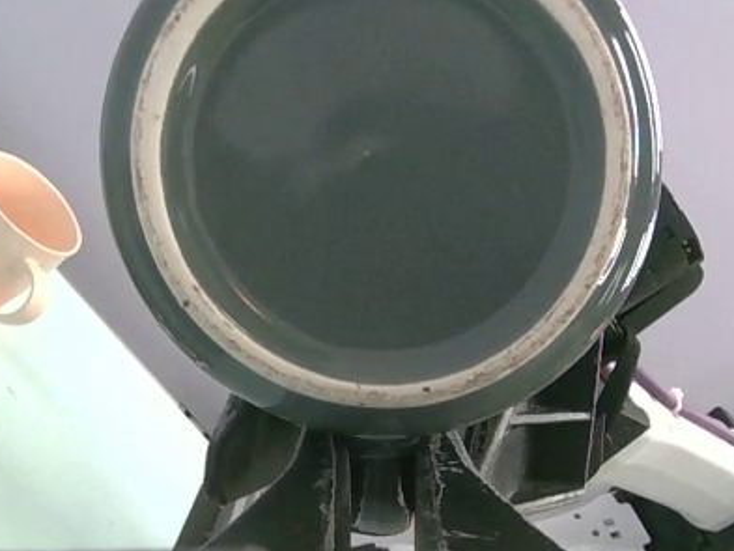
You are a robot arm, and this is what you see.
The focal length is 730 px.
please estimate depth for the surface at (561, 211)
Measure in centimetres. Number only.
10.6

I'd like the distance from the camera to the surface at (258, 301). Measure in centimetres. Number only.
10.9

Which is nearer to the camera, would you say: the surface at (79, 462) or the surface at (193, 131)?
surface at (193, 131)

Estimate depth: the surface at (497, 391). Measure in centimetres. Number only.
10.4

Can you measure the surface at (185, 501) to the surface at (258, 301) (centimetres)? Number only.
55.9

